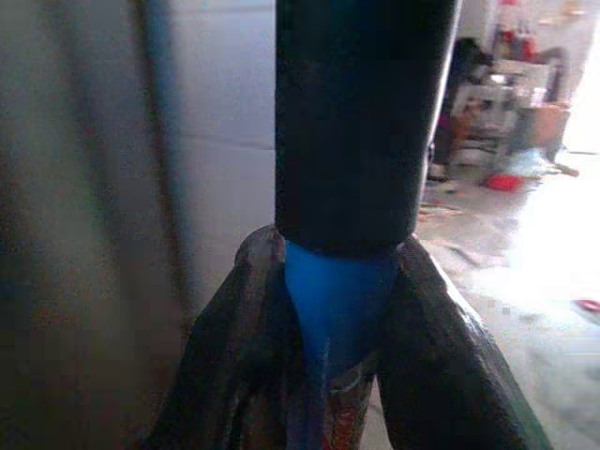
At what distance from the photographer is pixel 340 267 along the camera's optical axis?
63 mm

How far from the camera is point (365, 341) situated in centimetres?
7.0

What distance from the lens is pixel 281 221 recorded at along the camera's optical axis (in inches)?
2.62

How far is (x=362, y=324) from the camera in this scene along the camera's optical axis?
0.07 meters

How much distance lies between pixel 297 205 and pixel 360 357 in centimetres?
3.2

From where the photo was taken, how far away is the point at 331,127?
0.06m

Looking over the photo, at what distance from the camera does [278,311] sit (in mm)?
63

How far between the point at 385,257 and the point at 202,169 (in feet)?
2.59

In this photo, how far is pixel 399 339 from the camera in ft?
0.21

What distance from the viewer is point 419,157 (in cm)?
6.0

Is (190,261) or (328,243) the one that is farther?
(190,261)

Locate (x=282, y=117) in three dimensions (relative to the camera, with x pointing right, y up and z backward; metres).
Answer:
(-0.003, 0.016, -0.061)

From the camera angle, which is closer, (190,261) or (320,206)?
(320,206)

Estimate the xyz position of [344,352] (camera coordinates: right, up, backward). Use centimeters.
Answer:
(0.8, -2.5, -7.0)

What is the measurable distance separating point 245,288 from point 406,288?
1.11 inches

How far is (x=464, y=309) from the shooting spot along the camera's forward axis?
65mm

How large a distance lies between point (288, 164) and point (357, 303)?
0.086 feet

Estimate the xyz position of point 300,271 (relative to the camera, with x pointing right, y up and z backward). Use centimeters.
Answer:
(0.0, -0.9, -6.6)

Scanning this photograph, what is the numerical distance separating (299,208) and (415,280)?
0.080ft

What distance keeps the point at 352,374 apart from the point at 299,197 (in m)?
0.04
